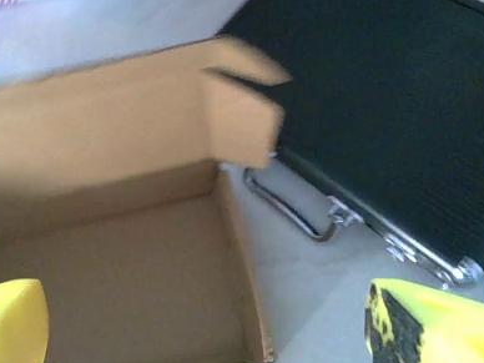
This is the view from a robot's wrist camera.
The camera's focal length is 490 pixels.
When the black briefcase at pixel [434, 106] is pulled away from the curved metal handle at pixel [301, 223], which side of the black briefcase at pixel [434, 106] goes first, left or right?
right
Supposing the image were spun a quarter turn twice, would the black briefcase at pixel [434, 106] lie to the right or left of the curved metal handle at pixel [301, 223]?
left
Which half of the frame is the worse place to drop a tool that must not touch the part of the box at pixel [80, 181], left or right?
left
